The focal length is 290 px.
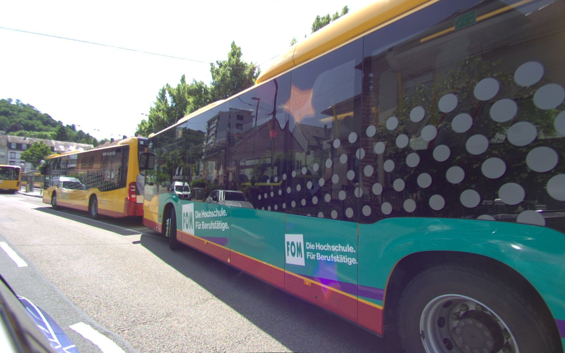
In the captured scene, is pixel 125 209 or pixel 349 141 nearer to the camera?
pixel 349 141

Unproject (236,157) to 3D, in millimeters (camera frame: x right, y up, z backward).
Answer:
(-1292, 534, -9177)

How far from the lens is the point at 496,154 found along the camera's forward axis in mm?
1746

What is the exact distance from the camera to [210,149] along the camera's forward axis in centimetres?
963

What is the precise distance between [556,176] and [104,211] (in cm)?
1308

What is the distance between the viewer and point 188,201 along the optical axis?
569cm

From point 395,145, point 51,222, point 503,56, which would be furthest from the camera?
point 51,222

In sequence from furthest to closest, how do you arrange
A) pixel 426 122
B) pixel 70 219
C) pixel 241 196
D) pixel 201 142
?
pixel 70 219, pixel 201 142, pixel 241 196, pixel 426 122

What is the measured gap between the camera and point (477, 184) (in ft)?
5.97

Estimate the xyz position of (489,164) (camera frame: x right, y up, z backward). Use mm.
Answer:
(1270, 64, -1765)

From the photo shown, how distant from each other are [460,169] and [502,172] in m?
0.21

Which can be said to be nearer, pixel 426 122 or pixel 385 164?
pixel 426 122

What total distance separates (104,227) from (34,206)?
935cm

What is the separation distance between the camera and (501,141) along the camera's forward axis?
68.5 inches

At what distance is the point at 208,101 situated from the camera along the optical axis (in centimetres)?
532

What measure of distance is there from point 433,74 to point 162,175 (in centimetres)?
660

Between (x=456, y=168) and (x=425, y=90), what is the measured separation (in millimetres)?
597

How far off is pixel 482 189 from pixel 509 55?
30.7 inches

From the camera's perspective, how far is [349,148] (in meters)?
2.63

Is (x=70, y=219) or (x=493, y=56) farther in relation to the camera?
(x=70, y=219)

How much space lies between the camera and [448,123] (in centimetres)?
199

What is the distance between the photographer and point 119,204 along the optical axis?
33.1 feet

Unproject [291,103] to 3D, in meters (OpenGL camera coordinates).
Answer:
(0.15, 0.79, -3.34)
